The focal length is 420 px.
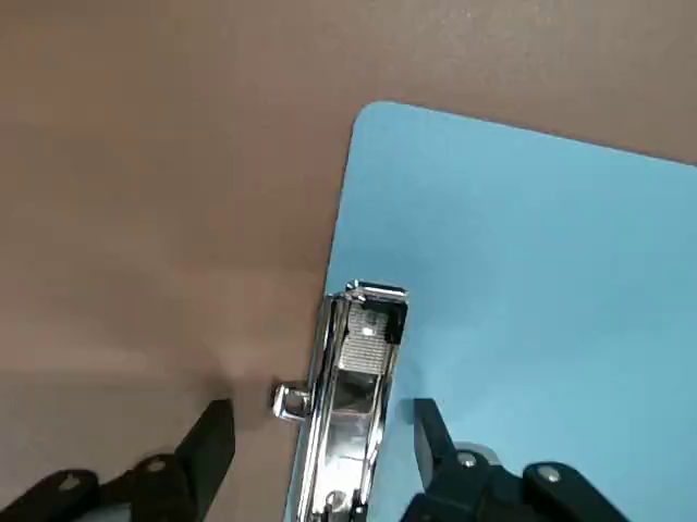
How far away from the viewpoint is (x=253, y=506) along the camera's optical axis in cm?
15.7

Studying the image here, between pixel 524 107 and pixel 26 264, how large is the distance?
0.174 meters

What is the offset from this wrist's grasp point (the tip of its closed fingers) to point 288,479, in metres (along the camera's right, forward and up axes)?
(-0.015, 0.001, -0.026)

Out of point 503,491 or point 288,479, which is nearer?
point 503,491

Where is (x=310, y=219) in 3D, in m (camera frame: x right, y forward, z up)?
(-0.013, 0.143, 0.015)

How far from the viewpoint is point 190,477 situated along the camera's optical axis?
0.357 ft

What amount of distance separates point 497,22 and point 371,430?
143mm

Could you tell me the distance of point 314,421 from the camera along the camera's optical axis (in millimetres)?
142

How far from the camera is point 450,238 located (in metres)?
0.147

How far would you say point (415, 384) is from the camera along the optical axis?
0.507 feet

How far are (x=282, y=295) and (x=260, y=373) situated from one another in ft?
0.097

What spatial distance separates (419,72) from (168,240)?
0.101 metres

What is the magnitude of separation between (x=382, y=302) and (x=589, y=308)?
0.081 m

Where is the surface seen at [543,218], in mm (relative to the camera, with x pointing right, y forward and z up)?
(69, 149, 16)

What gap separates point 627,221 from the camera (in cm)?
15.1

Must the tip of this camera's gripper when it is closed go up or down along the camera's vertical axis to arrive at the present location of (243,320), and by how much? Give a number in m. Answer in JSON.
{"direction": "up", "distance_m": 0.035}

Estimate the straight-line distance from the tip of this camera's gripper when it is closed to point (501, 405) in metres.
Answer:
0.066

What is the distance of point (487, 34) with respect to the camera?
0.454ft

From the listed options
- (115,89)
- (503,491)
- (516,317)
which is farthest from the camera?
(516,317)

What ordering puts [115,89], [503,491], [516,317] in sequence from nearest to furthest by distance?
[503,491], [115,89], [516,317]

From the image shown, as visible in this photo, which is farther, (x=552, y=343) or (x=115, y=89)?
(x=552, y=343)

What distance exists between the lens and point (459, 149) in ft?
0.470

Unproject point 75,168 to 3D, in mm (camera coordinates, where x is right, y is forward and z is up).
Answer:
(-88, 135, 31)

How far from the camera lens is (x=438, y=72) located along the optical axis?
0.456 feet

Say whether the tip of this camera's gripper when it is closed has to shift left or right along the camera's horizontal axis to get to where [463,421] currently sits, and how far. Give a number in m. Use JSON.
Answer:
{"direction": "right", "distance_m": 0.051}

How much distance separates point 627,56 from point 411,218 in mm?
92

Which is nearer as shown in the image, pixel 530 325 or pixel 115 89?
pixel 115 89
